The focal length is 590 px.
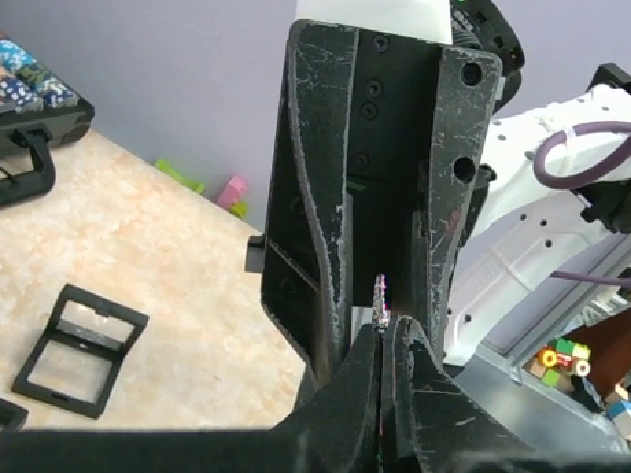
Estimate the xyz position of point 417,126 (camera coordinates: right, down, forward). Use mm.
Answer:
(36, -38, 206)

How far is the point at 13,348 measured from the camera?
0.520 m

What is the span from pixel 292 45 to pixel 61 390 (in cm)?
41.9

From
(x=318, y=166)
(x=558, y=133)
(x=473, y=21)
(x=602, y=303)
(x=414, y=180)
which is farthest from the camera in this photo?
(x=602, y=303)

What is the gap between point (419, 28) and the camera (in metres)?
0.212

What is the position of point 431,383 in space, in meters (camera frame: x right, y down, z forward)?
(0.021, 0.026, 0.103)

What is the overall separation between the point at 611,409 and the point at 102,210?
863 millimetres

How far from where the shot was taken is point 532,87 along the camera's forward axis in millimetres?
741

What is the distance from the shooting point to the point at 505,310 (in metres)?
0.548

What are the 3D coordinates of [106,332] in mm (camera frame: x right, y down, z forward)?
(-193, 90, 580)

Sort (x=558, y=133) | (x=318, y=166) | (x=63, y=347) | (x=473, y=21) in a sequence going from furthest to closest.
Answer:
1. (x=63, y=347)
2. (x=558, y=133)
3. (x=473, y=21)
4. (x=318, y=166)

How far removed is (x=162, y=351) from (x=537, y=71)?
21.82 inches

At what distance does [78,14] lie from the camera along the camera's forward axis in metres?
0.808

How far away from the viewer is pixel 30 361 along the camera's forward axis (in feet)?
1.674

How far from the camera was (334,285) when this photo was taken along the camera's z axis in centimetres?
16.5

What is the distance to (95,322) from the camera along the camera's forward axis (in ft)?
1.905

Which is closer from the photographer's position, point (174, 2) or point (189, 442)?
point (189, 442)

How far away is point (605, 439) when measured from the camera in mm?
894

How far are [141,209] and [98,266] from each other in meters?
0.129

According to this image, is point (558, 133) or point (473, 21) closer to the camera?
point (473, 21)

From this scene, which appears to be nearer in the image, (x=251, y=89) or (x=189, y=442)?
(x=189, y=442)

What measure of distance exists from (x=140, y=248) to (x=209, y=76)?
264 mm

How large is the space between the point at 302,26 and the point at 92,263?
1.652 feet
